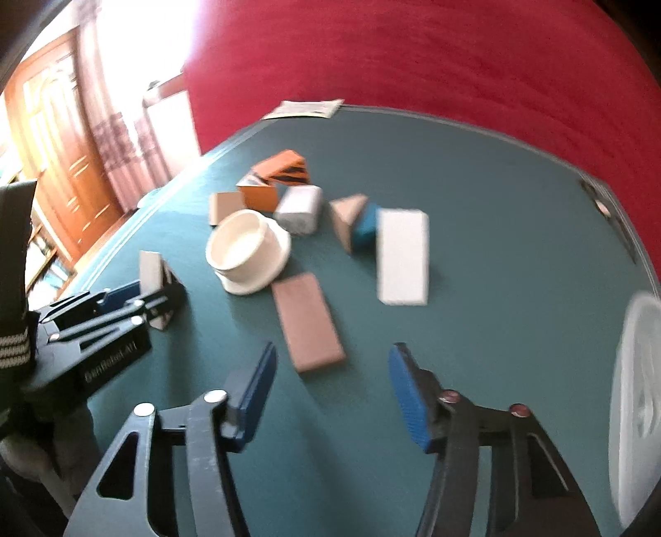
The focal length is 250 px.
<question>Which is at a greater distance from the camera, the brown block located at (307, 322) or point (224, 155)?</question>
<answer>Point (224, 155), by depth.</answer>
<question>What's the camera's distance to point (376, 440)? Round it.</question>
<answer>It's about 11 centimetres away.</answer>
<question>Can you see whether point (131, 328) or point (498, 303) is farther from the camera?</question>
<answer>Point (498, 303) sits farther back.</answer>
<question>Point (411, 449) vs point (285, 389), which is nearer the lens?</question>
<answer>Point (411, 449), I think.</answer>
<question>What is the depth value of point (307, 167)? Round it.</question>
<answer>The camera is 28 centimetres from point (307, 167).</answer>
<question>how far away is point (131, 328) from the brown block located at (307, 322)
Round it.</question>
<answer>~10 centimetres</answer>
